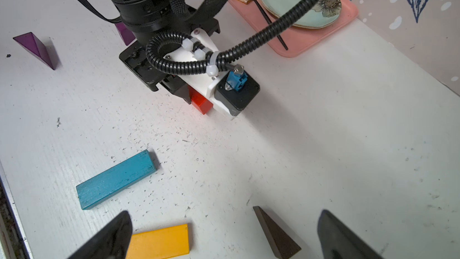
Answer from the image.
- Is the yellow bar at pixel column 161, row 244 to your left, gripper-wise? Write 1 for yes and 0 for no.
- 1
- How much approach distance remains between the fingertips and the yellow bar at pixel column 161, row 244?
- 6.7 cm
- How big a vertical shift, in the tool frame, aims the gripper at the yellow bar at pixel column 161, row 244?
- 13.5 cm down
